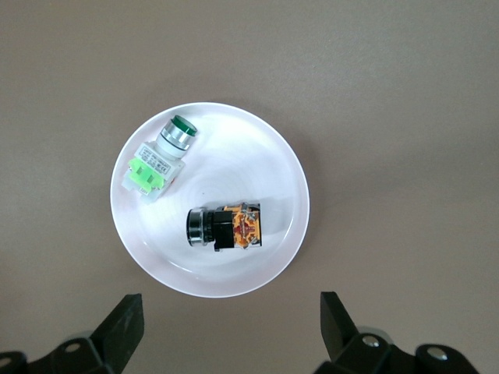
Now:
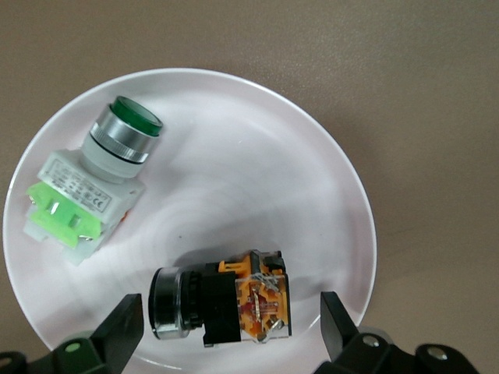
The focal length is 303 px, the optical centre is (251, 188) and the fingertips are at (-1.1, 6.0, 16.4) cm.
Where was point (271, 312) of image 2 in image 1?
[251, 232]
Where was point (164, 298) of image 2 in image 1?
[194, 223]
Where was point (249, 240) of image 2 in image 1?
[242, 196]
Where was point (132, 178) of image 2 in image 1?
[180, 158]
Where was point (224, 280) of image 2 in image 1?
[226, 214]
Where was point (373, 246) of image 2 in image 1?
[307, 197]
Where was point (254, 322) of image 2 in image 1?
[241, 237]
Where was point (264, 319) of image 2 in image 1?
[247, 236]
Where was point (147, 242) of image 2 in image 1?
[184, 196]
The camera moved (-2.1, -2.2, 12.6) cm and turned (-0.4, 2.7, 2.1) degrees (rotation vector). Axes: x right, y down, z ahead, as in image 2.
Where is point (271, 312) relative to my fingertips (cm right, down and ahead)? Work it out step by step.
Same point in image 1: (251, 232)
Lens distortion: small
Without the rotation = (251, 232) rotated by (0.4, -2.7, -2.1) degrees = (238, 230)
Disparity in y = 230 − 312 = -82 px
Pixels from centre = 230 − 188 = 42 px
Depth = (focal length × move down − pixels from centre × move ahead) ÷ disparity = (303 × (-2.2) − 42 × 12.6) ÷ (-82) = (-666.6 − 529.2) ÷ (-82) = -1195.8 ÷ (-82) = 14.6 cm
Right of the camera = (x − centre x) × depth ÷ focal length = (271 − 251) × 14.6 ÷ 303 = 1.0 cm
Down from the camera = (y − centre y) × depth ÷ focal length = (312 − 188) × 14.6 ÷ 303 = 6.0 cm
From the fingertips = (right, down, depth) − fingertips = (1.0, 6.0, 14.6) − (-1.1, 6.0, 16.4) = (2.1, 0.0, -1.8) cm
Between the fingers? maybe
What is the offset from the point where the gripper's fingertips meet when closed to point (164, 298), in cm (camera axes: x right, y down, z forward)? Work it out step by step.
Same point in image 1: (194, 223)
Lens distortion: small
Without the rotation = (194, 223) rotated by (0.4, -2.7, -2.1) degrees = (180, 224)
Disparity in y = 224 − 298 = -74 px
Pixels from centre = 224 − 188 = 36 px
Depth = (focal length × move down − pixels from centre × move ahead) ÷ disparity = (303 × (-2.2) − 36 × 12.6) ÷ (-74) = (-666.6 − 453.6) ÷ (-74) = -1120.2 ÷ (-74) = 15.1 cm
Right of the camera = (x − centre x) × depth ÷ focal length = (164 − 251) × 15.1 ÷ 303 = -4.3 cm
Down from the camera = (y − centre y) × depth ÷ focal length = (298 − 188) × 15.1 ÷ 303 = 5.5 cm
From the fingertips = (right, down, depth) − fingertips = (-4.3, 5.5, 15.1) − (-1.1, 6.0, 16.4) = (-3.2, -0.5, -1.3) cm
Between the fingers? maybe
